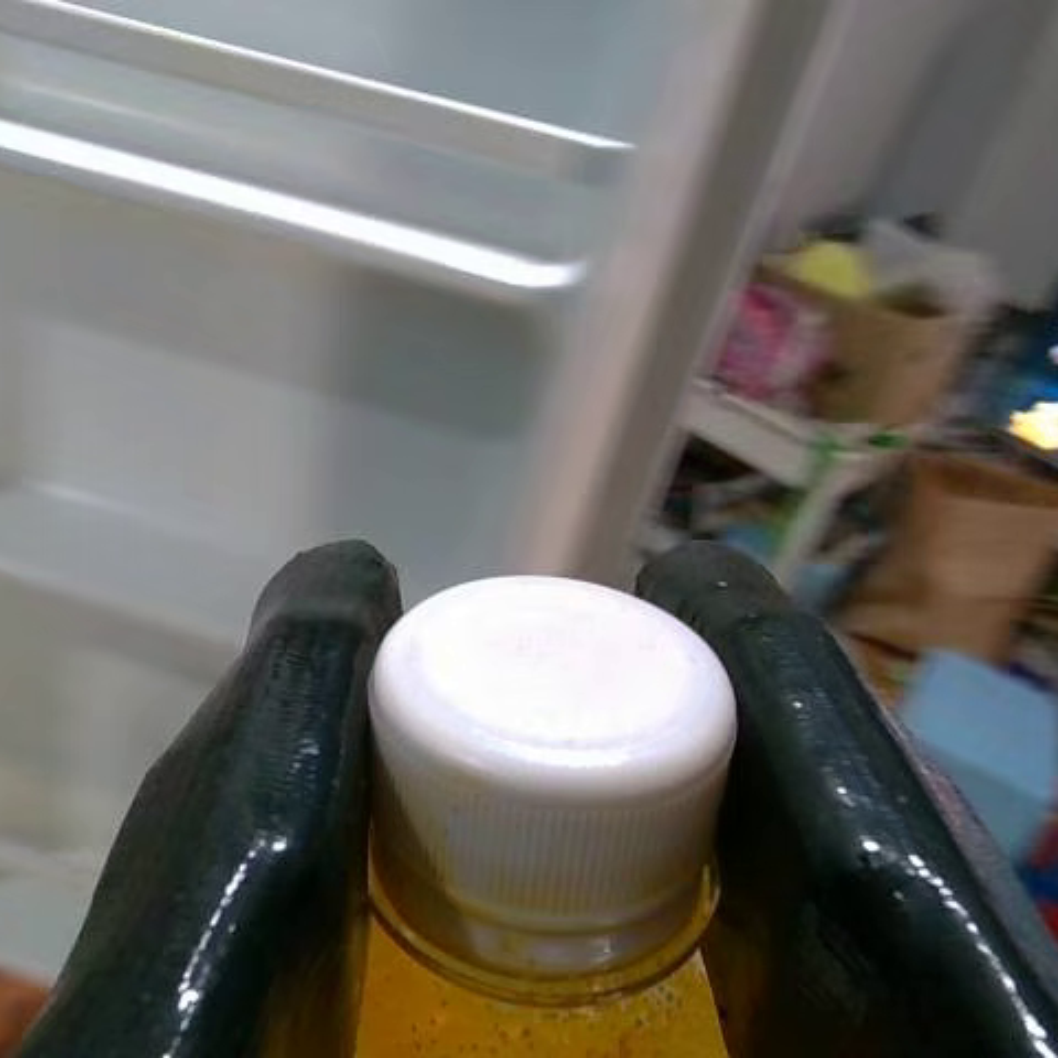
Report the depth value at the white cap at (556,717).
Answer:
The camera is 64mm from the white cap at (556,717).
